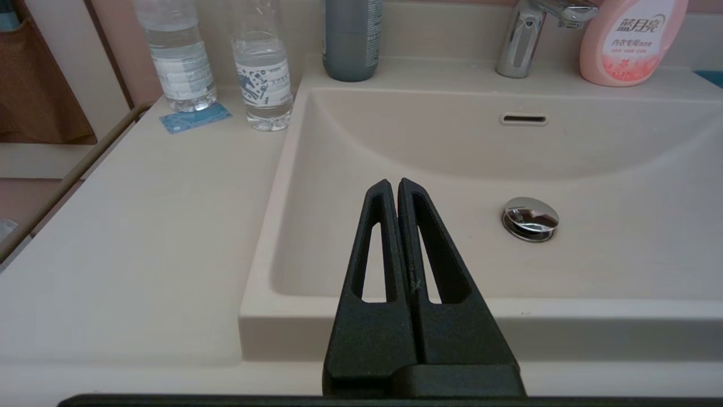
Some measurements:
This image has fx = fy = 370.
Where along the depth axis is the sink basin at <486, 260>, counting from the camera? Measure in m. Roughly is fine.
0.41 m
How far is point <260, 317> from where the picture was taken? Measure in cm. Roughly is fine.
22 cm
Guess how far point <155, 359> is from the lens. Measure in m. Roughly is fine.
0.25 m
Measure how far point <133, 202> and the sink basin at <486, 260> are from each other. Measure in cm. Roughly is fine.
38 cm
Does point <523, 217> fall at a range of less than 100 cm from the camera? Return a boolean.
true
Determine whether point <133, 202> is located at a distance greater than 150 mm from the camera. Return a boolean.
true
